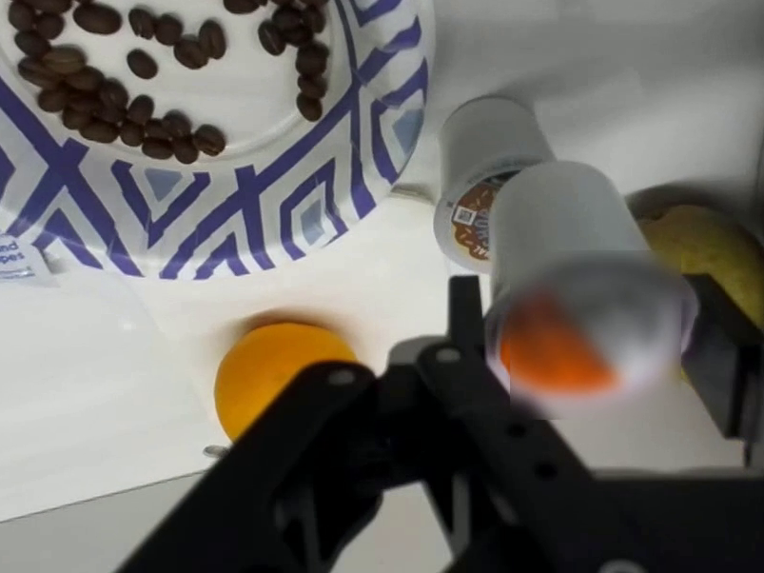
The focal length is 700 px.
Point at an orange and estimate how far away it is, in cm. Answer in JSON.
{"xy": [280, 347], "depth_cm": 28.7}
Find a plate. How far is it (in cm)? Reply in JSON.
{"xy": [233, 214], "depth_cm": 24.0}
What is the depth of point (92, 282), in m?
0.281
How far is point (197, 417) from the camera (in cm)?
35.0
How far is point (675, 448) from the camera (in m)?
0.417
